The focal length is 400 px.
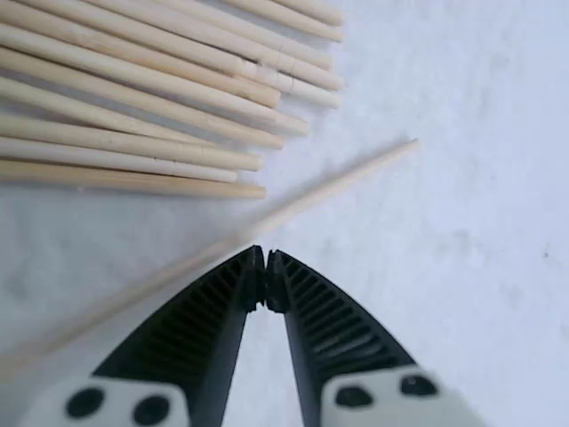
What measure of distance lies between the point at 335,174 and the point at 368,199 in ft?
0.069

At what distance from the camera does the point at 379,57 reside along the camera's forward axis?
0.647 ft

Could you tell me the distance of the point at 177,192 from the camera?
16.1cm

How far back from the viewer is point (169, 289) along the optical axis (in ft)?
0.531

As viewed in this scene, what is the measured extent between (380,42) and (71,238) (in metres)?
0.163

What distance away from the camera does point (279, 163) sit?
0.590 feet

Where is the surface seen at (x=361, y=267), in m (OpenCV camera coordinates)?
(0.039, 0.029, 0.191)

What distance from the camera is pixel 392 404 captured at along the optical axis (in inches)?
2.96

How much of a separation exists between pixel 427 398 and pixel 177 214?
0.117m

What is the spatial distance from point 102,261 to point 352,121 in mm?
125

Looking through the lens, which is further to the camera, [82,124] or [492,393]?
[492,393]

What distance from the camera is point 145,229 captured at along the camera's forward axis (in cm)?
16.0

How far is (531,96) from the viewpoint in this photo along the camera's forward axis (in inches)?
8.91

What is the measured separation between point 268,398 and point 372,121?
13.5cm

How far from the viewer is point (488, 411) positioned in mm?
213

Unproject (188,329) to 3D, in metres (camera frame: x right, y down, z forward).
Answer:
(-0.022, 0.030, 0.099)

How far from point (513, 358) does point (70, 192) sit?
0.234 metres

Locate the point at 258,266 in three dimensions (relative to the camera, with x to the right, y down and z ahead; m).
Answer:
(-0.007, 0.019, 0.132)

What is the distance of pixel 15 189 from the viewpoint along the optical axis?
144mm

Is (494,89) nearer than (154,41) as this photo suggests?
No

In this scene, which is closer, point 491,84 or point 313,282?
point 313,282
